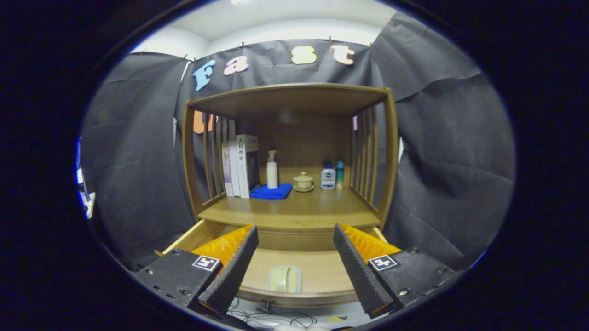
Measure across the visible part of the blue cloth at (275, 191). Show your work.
Physical size ≈ 16.2 cm
Edges: (250, 193), (290, 190)
Size in pixels = √((290 − 250)² + (193 − 190)²) = 40 px
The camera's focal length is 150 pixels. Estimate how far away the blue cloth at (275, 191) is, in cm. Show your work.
Depth = focal length × physical size ÷ size in pixels = 150 × 16.2 ÷ 40 = 60.8 cm
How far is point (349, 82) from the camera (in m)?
0.971
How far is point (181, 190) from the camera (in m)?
1.054
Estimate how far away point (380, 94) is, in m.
0.298
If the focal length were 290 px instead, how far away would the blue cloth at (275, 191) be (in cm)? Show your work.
Depth = focal length × physical size ÷ size in pixels = 290 × 16.2 ÷ 40 = 117.5 cm
